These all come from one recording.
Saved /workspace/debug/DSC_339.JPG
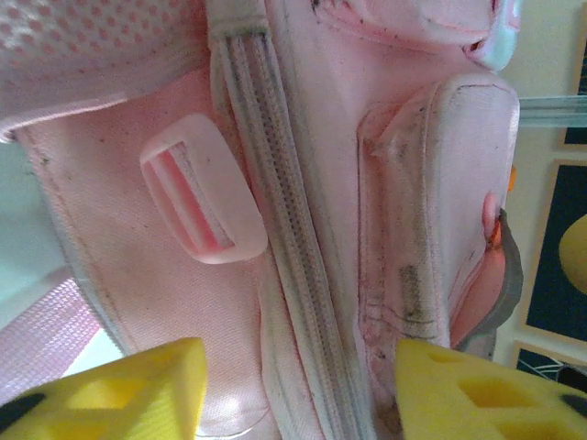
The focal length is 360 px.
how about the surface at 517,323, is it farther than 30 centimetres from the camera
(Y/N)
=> Y.
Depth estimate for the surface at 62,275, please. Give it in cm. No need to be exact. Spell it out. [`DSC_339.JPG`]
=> Twelve centimetres.
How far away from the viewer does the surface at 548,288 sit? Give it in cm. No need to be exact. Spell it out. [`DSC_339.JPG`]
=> Sixty-four centimetres.
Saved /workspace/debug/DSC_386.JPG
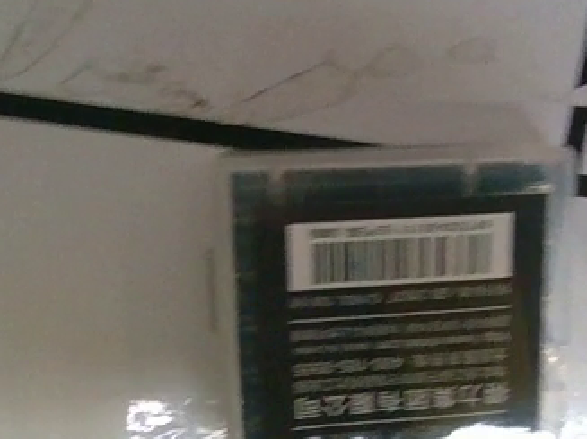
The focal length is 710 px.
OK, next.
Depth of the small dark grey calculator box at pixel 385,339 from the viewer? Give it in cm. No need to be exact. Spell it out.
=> Eleven centimetres.
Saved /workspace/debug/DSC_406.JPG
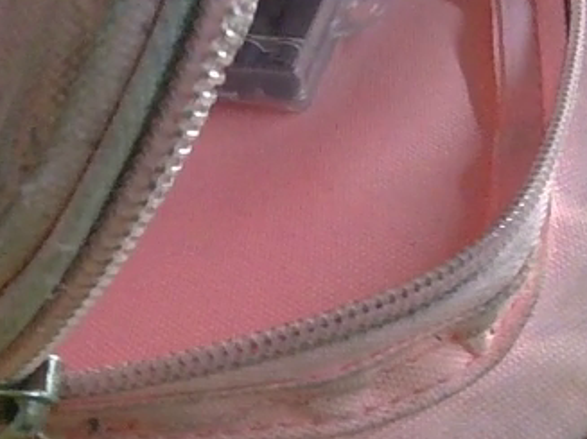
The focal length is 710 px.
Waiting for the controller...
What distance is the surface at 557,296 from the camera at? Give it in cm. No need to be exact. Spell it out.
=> Ten centimetres.
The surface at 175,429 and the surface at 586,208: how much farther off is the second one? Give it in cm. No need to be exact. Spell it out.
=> Three centimetres.
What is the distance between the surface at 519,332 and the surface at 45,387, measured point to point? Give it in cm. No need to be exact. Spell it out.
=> Six centimetres.
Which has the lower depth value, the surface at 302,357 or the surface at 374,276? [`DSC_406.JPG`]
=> The surface at 302,357.
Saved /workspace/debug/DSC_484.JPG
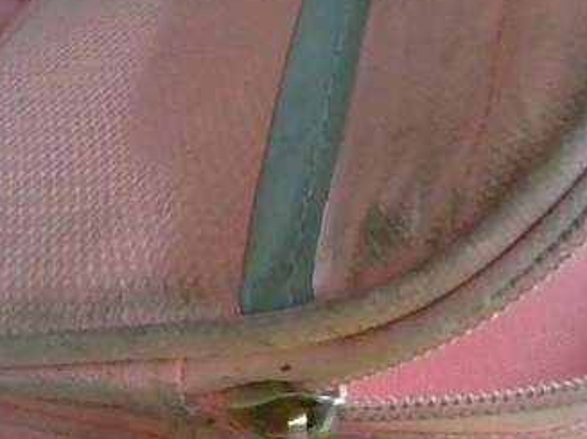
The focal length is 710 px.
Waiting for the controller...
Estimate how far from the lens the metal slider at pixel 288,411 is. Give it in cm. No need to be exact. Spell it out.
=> Eight centimetres.
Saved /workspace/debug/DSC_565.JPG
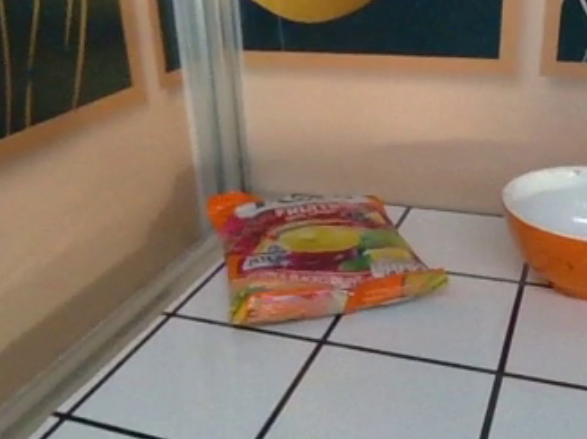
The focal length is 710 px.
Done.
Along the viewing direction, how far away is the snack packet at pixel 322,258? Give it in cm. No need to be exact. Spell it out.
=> Forty-three centimetres.
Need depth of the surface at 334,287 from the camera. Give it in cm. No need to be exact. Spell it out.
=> Forty-one centimetres.
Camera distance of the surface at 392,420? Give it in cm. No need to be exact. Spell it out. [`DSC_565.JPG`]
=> Thirty-four centimetres.
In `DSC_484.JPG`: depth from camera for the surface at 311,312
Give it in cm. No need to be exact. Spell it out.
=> Eight centimetres.
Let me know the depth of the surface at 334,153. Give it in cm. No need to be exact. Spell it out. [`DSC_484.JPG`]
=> Nine centimetres.
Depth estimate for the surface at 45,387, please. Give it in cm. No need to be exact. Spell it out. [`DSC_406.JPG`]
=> Eight centimetres.
